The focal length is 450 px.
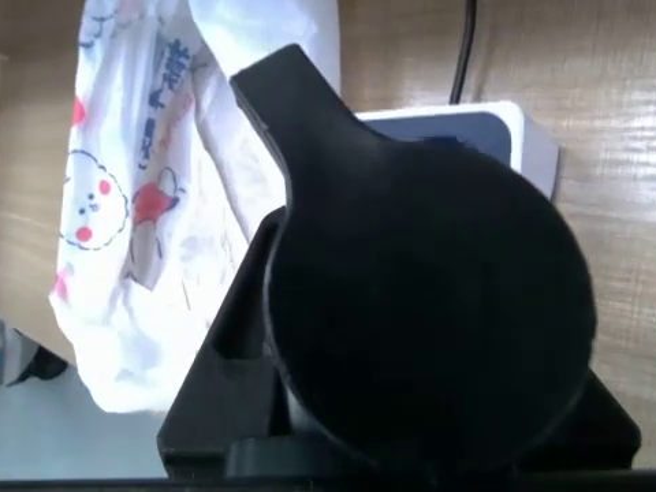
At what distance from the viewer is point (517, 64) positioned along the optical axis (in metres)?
0.213

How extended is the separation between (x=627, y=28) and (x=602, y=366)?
0.468 feet

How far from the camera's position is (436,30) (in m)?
0.234

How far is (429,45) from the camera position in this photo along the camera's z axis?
23.6 centimetres

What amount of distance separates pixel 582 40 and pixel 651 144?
0.056 meters

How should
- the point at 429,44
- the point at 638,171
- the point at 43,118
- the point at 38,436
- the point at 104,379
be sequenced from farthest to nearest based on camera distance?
the point at 38,436
the point at 43,118
the point at 104,379
the point at 429,44
the point at 638,171

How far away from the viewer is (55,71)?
19.48 inches

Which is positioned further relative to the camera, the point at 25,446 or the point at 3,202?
the point at 25,446

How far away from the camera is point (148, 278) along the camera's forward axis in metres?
0.359

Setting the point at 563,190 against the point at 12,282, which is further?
the point at 12,282

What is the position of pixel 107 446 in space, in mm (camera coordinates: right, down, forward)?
(-804, 731, 1622)

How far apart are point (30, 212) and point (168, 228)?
0.270m

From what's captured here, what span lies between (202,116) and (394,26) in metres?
0.156

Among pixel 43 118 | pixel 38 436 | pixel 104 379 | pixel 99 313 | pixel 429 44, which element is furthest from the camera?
pixel 38 436

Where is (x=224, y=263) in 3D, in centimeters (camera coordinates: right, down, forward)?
(-7.2, 1.2, 31.5)

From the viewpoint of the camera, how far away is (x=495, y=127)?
0.497 feet

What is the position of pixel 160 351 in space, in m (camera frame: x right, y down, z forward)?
(-0.114, 0.072, 0.305)

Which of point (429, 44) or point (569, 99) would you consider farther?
point (429, 44)

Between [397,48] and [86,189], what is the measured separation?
248 mm

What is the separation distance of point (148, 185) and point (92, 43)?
106 mm

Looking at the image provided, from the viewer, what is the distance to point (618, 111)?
189mm

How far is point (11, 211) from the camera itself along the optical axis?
0.545 meters

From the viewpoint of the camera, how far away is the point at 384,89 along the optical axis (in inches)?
9.91
